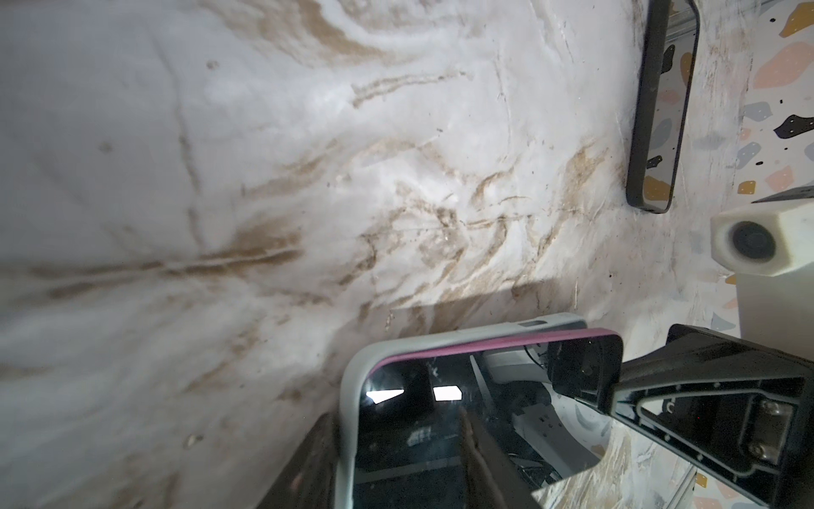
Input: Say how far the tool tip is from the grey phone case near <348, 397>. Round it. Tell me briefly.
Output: Measured from the fingertips, the grey phone case near <348, 397> is 2 cm away.
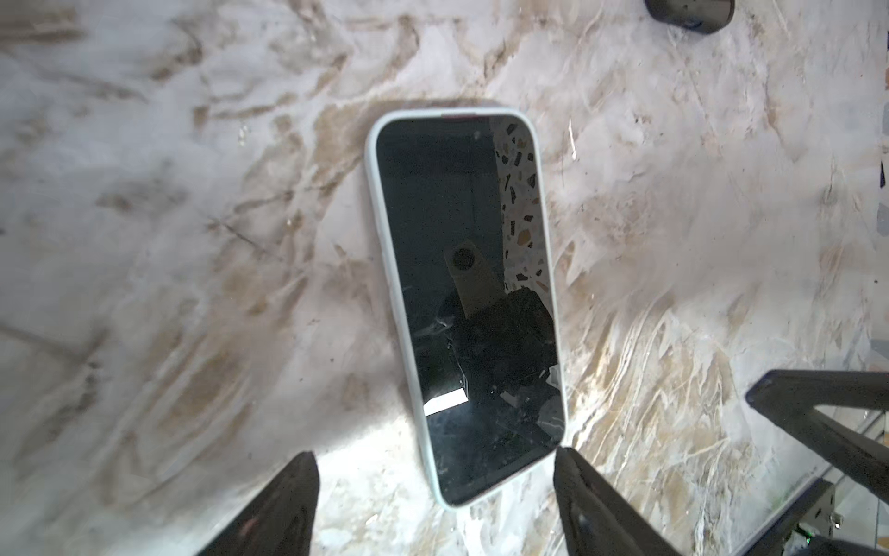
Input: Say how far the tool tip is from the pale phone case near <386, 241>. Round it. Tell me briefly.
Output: Measured from the fingertips, the pale phone case near <386, 241> is 7 cm away.
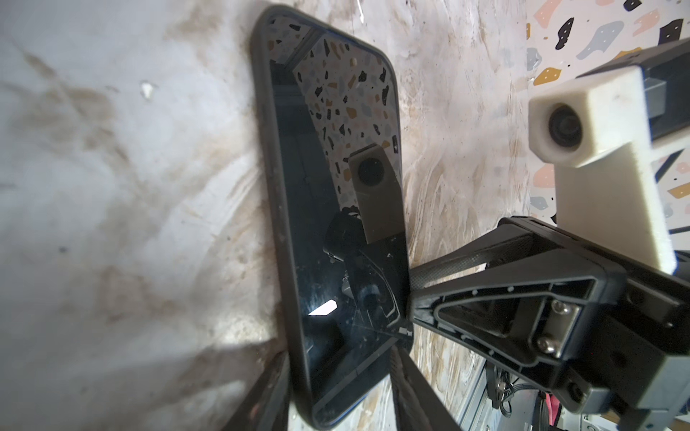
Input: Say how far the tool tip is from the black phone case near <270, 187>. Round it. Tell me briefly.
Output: Measured from the fingertips, the black phone case near <270, 187> is 7 cm away.
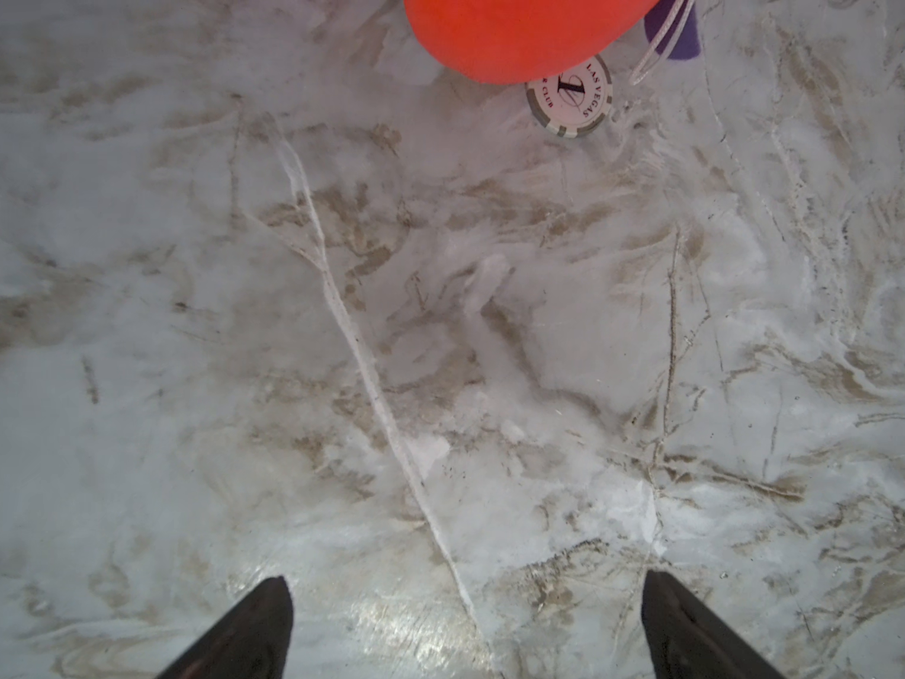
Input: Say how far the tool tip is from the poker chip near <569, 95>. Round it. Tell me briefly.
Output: Measured from the fingertips, the poker chip near <569, 95> is 19 cm away.
